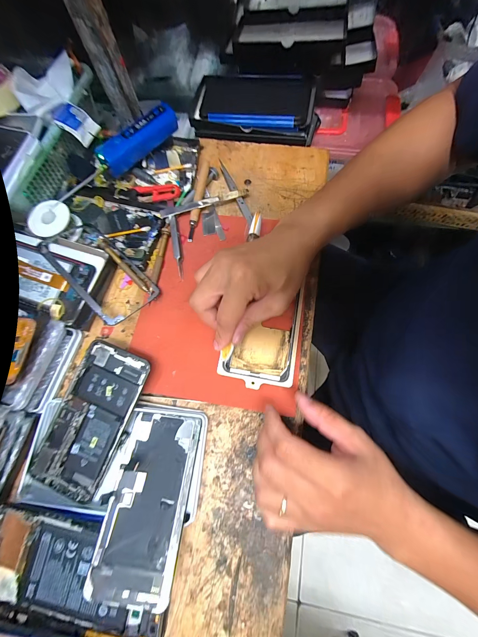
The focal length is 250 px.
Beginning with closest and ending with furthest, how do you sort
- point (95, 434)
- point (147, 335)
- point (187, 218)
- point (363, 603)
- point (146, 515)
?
point (146, 515), point (95, 434), point (147, 335), point (187, 218), point (363, 603)

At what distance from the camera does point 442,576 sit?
0.207 m

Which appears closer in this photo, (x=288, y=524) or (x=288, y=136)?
(x=288, y=524)

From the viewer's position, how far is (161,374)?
29.1cm

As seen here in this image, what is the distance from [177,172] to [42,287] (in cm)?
25.1

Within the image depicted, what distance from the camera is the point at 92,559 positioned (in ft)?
0.709

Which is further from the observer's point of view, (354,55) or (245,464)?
(354,55)

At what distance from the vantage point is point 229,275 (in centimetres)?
22.2

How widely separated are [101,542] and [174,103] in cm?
78.3

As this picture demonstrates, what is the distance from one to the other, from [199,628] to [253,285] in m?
0.307

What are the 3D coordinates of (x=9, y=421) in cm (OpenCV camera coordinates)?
(-23.1, 10.4, 25.3)

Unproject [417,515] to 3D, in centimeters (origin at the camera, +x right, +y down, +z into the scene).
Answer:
(14.7, 16.3, 20.7)

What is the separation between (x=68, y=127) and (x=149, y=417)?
0.389 m

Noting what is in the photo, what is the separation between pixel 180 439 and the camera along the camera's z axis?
266mm

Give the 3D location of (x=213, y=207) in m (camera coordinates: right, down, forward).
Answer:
(-0.037, -0.161, 0.361)

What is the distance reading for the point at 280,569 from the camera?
233 millimetres

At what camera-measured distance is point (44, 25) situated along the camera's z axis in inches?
18.39

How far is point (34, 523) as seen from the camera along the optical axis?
227mm

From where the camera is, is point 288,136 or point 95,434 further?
point 288,136

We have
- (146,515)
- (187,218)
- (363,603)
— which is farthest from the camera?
(363,603)

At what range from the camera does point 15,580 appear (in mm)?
219

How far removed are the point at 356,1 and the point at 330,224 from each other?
0.448 m

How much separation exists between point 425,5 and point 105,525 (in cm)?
81.4
